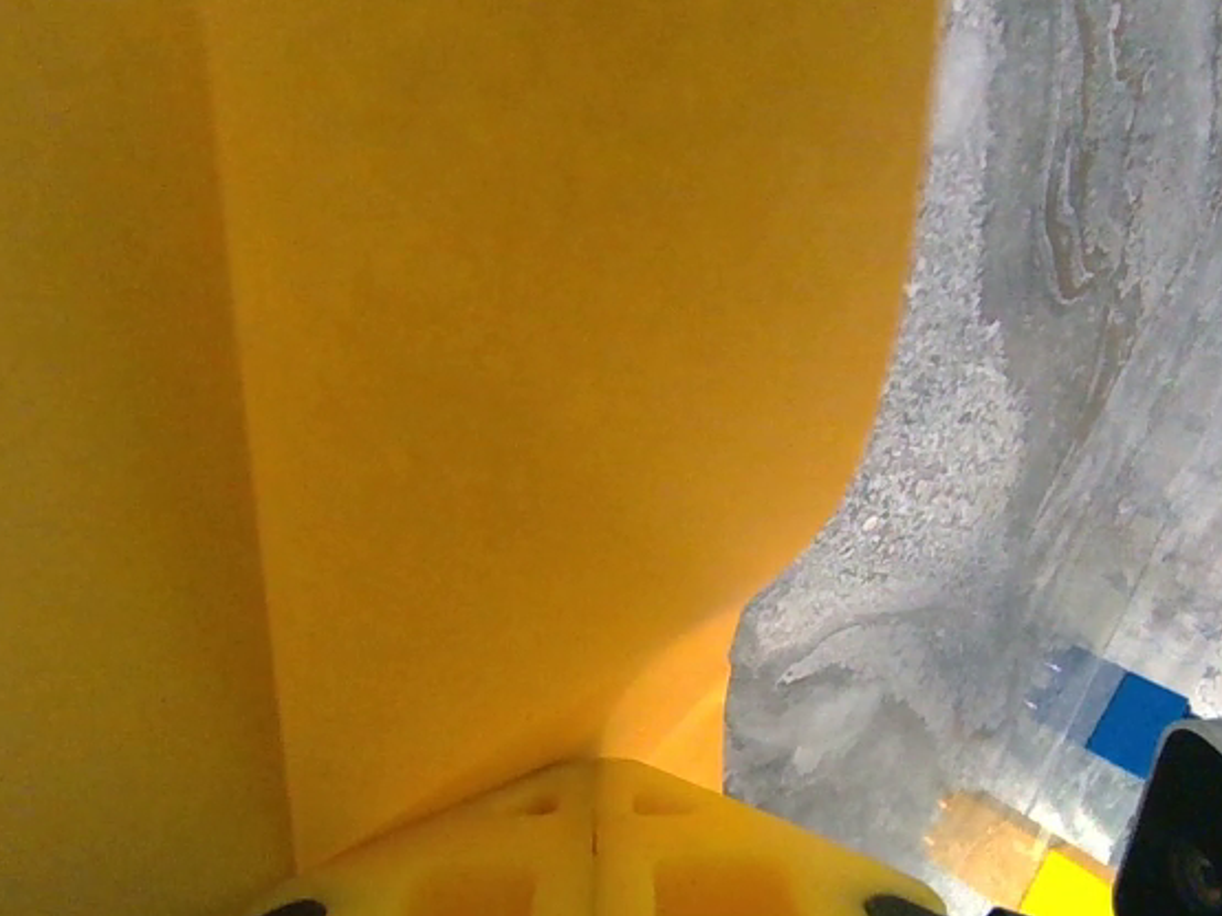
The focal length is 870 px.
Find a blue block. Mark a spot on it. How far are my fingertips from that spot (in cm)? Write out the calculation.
Where the fingertips would meet: at (586, 808), depth ≈ 9.3 cm
Blue block: at (1132, 723), depth ≈ 29.4 cm
Forward = object depth − fingertip depth = 29.4 − 9.3 = 20.1 cm
Right of the fingertips ≈ 19.1 cm
Down from the fingertips ≈ 4.8 cm
Distance = √(forward² + right² + down²) = √(20.1² + 19.1² + 4.8²) = 28.1 cm
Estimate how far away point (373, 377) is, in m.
0.057
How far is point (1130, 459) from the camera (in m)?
0.198
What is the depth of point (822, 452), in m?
0.100
